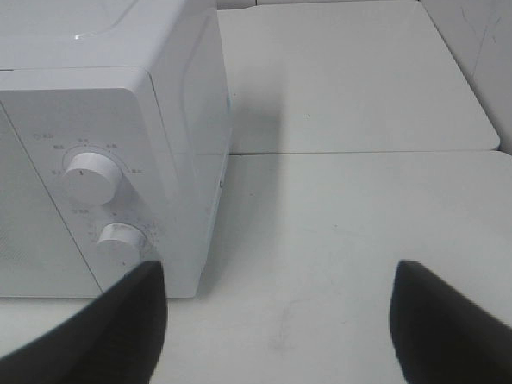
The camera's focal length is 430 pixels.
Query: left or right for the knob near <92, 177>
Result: Left
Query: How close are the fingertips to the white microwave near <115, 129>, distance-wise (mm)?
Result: 218 mm
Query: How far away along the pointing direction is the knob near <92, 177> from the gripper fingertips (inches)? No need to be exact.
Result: 7 in
